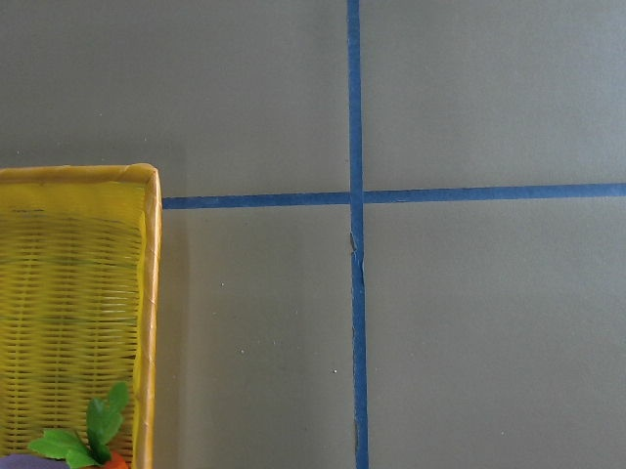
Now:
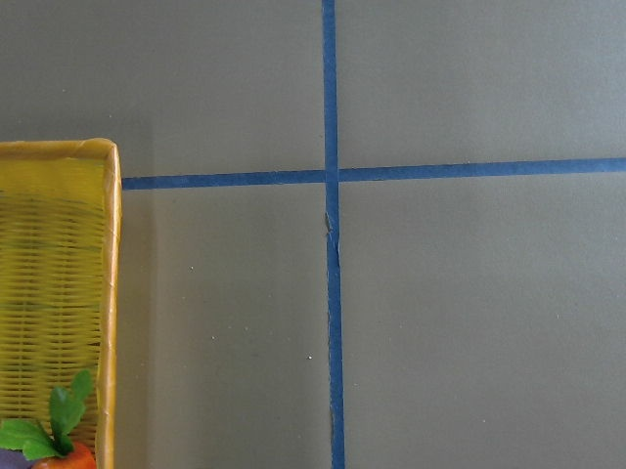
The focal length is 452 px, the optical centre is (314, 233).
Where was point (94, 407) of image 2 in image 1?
[129, 418]
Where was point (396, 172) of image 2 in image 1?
[418, 195]
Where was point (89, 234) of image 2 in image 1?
[126, 251]
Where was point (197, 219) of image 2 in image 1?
[227, 238]
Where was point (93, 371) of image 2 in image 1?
[129, 383]
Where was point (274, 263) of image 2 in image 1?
[301, 280]
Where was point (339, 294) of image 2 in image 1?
[364, 311]
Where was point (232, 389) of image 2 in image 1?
[260, 401]
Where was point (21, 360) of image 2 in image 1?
[57, 372]
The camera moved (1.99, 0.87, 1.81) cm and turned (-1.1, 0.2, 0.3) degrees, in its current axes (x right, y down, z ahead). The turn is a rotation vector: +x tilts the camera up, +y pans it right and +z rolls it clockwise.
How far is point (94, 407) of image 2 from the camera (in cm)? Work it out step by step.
Match in image 1: (129, 418)
Lens distortion: small
Without the rotation = (129, 418) rotated by (1.1, -0.2, -0.3) degrees = (130, 409)
Disparity in x = 130 - 94 = 36 px
Pixels from centre = 130 - 314 = -184 px
Depth = (focal length · move right - pixels from centre · move ahead) / disparity = (452 · 1.99 - (-184) · 1.81) / 36 = (899.48 - (-333.04)) / 36 = 1232.52 / 36 = 34.2 cm
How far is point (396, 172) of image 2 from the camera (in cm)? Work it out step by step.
Match in image 1: (418, 195)
Lens distortion: small
Without the rotation = (418, 195) rotated by (1.1, -0.2, -0.3) degrees = (416, 186)
Disparity in x = 416 - 396 = 20 px
Pixels from centre = 416 - 314 = 102 px
Depth = (focal length · move right - pixels from centre · move ahead) / disparity = (452 · 1.99 - 102 · 1.81) / 20 = (899.48 - 184.62) / 20 = 714.86 / 20 = 35.7 cm
